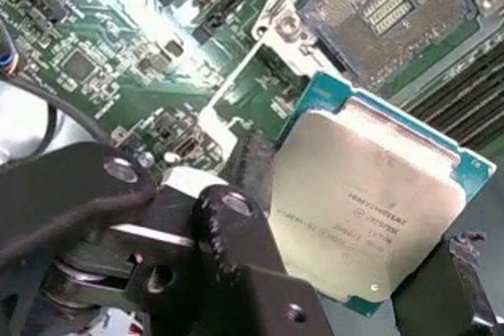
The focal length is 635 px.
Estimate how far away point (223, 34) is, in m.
0.279
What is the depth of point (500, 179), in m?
0.299
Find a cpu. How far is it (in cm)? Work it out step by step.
Pixel: (372, 210)
Endpoints: (276, 152), (435, 244)
Apparent size = sqrt((435 - 276)**2 + (244 - 152)**2) = 184 px
True size ~ 4.3 cm
Depth = focal length * true size / apparent size = 635 * 4.3 / 184 = 14.8 cm
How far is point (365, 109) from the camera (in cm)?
13.7
